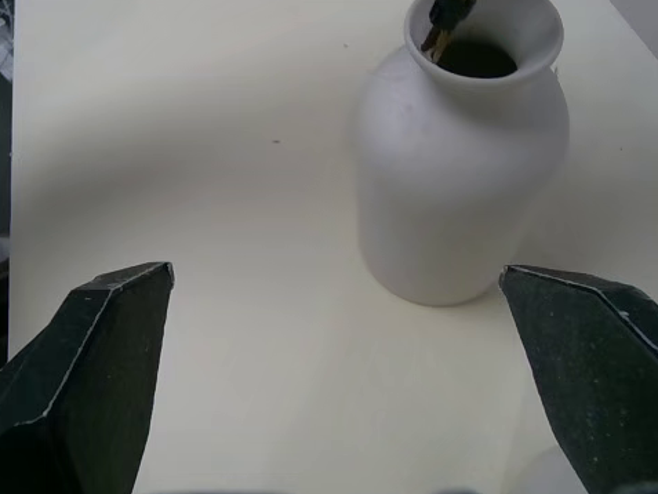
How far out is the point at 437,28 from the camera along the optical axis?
0.173 meters

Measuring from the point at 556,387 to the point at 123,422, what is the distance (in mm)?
66

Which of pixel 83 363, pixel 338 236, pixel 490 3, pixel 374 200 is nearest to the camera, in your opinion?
pixel 83 363

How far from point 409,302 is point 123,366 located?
0.222m

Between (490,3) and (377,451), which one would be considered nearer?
(490,3)

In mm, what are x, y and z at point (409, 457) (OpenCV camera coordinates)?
(36, 95, 251)

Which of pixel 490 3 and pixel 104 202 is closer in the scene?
pixel 490 3

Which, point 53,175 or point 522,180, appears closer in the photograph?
point 522,180

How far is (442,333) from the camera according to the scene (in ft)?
0.913

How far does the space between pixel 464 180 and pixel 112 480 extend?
0.508ft

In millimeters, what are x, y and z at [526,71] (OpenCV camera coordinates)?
(61, -55, 170)

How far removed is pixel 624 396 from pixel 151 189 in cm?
28.6

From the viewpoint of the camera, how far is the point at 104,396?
0.224ft

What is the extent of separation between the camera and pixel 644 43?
0.364 m

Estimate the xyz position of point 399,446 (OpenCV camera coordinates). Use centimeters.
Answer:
(3.2, 9.1, 25.3)

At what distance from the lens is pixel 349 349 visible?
274 millimetres

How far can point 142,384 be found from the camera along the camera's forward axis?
0.083m

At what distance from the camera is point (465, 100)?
179mm

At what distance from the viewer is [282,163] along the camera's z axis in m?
0.323

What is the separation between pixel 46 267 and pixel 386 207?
196 millimetres

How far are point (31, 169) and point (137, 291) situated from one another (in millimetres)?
291

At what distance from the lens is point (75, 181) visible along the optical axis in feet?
1.047

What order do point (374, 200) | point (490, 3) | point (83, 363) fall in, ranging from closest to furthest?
point (83, 363) → point (490, 3) → point (374, 200)
